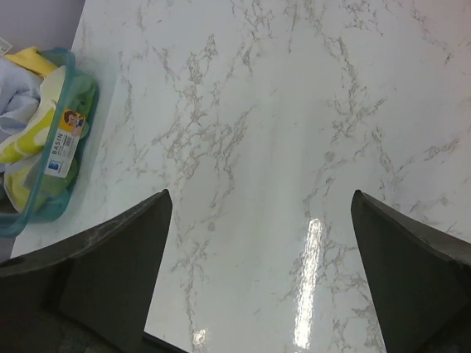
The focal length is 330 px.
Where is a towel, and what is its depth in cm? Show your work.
Pixel: (28, 58)
Edges: (27, 68), (37, 48)
Size in pixels = √((37 - 27)² + (68 - 48)²) = 22 px
Physical size ≈ 4.6 cm
Depth = focal length × physical size / size in pixels = 330 × 4.6 / 22 = 69.0 cm
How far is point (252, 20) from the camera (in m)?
0.514
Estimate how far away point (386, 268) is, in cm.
10.9
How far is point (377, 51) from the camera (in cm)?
40.4
